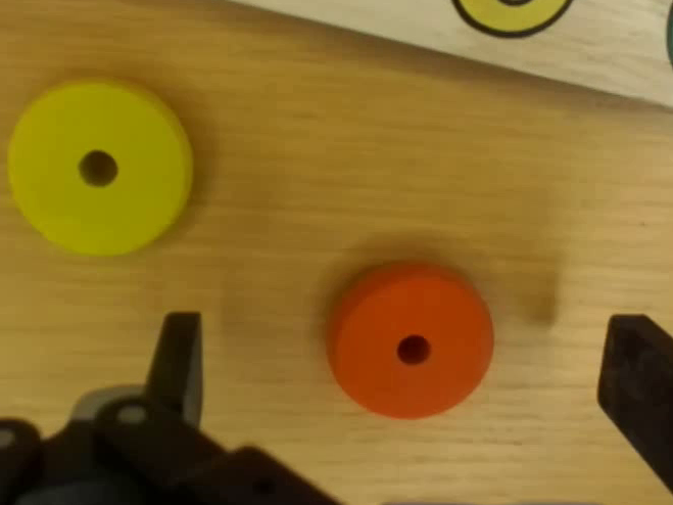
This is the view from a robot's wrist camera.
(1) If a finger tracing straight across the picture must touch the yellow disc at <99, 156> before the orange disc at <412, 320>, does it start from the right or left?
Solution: left
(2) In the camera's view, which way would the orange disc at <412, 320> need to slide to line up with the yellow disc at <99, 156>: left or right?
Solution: left
